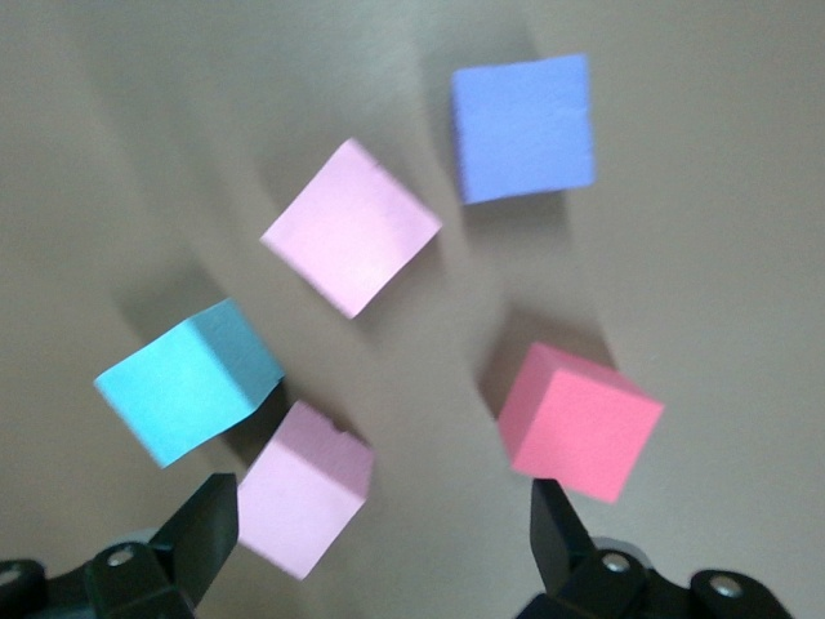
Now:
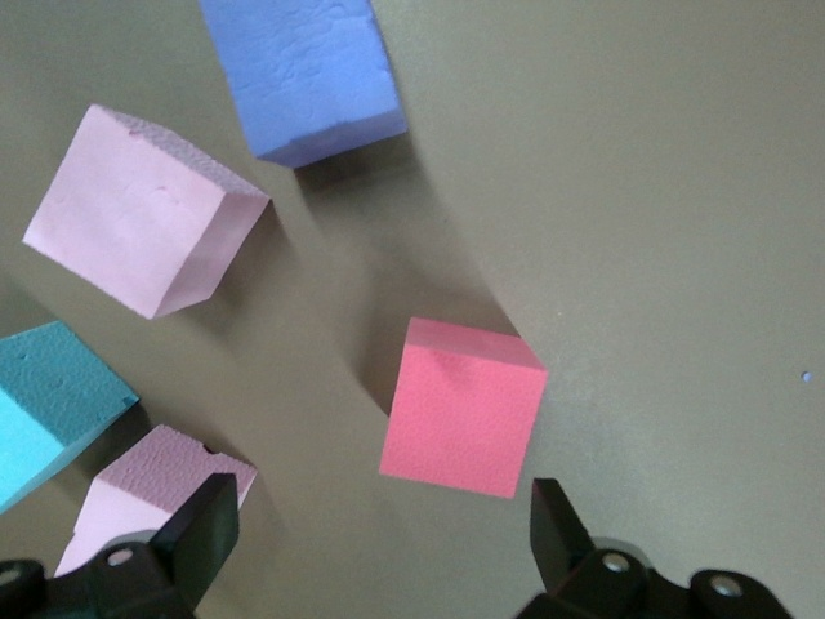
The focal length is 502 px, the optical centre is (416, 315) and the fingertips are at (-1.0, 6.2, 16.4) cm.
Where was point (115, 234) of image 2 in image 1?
[342, 243]
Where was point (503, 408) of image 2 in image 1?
[622, 429]
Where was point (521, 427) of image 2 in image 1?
[632, 447]
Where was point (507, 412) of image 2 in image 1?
[623, 433]
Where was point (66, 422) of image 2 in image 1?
[251, 389]
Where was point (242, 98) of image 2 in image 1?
[472, 156]
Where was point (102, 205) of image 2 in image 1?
[336, 219]
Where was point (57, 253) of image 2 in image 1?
[290, 250]
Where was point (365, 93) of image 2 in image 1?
[567, 169]
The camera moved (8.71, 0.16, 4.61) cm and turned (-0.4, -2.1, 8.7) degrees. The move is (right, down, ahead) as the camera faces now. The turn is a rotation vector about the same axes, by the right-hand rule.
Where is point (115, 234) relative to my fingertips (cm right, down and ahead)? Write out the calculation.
Match in image 1: (342, 243)
Lens distortion: small
Corrected for the turn = (342, 243) rotated by (0.4, 2.1, -8.7) degrees = (350, 250)
Parallax in x = 350 - 115 = 235 px
Pixels from centre = 350 - 416 = -66 px
Depth = (focal length * move right - pixels from centre * move ahead) / parallax = (502 * 8.71 - (-66) * 4.61) / 235 = (4372.42 - (-304.26)) / 235 = 4676.68 / 235 = 19.9 cm
Right of the camera ~ -12.1 cm
Down from the camera ~ -3.3 cm
Offset = (right, down, depth) - fingertips = (-12.1, -3.3, 19.9) - (-1.0, 6.2, 16.4) = (-11.1, -9.5, 3.5) cm
Is that point where the fingertips would close? no
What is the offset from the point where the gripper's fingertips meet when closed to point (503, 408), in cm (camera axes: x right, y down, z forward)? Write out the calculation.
Match in image 1: (622, 429)
Lens distortion: small
Corrected for the turn = (622, 429) rotated by (0.4, 2.1, -8.7) degrees = (658, 393)
Parallax in x = 658 - 503 = 155 px
Pixels from centre = 658 - 416 = 242 px
Depth = (focal length * move right - pixels from centre * move ahead) / parallax = (502 * 8.71 - 242 * 4.61) / 155 = (4372.42 - 1115.62) / 155 = 3256.8 / 155 = 21.0 cm
Right of the camera = (x - centre x) * depth / focal length = (503 - 416) * 21.0 / 502 = 3.6 cm
Down from the camera = (y - centre y) * depth / focal length = (408 - 315) * 21.0 / 502 = 3.9 cm
Offset = (right, down, depth) - fingertips = (3.6, 3.9, 21.0) - (-1.0, 6.2, 16.4) = (4.6, -2.3, 4.6) cm
Is that point where the fingertips would close? no
